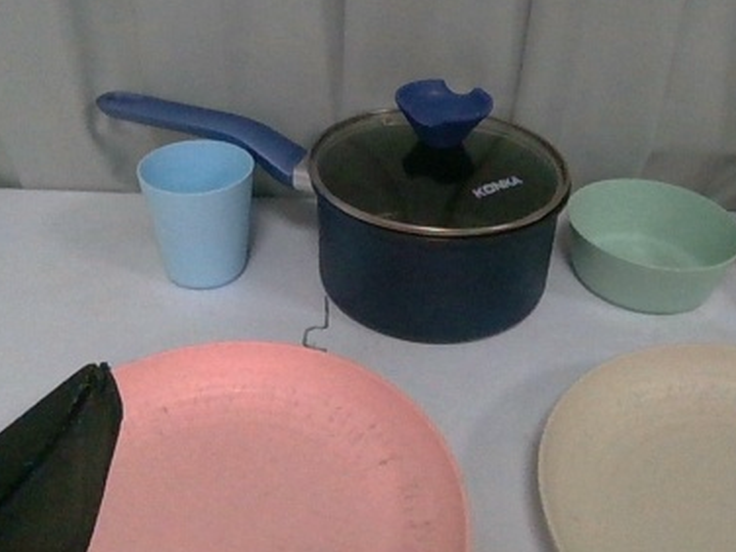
Operator: Hand placement for shoving the light blue cup away from the gripper: left or right side of it, from the camera's view?
Robot: Right
Operator: When the light blue cup is dragged toward the photo's centre, which side of it leads, left or right?
Robot: Right
